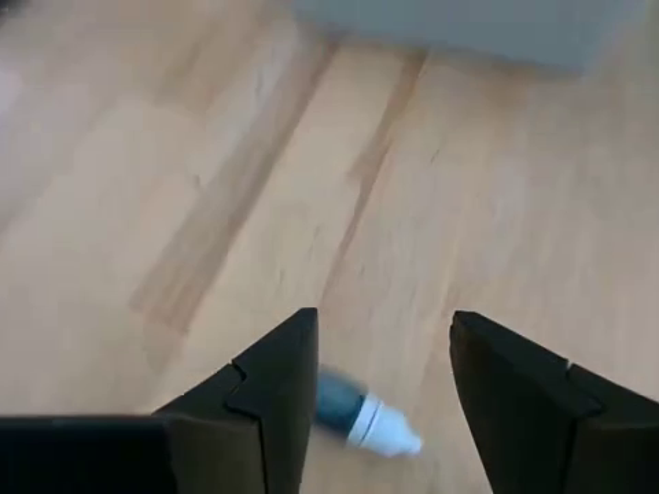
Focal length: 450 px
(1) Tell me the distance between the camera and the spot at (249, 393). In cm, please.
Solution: 6.5 cm
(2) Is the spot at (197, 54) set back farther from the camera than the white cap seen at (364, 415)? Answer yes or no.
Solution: Yes
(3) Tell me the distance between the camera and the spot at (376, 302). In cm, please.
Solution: 18.9 cm
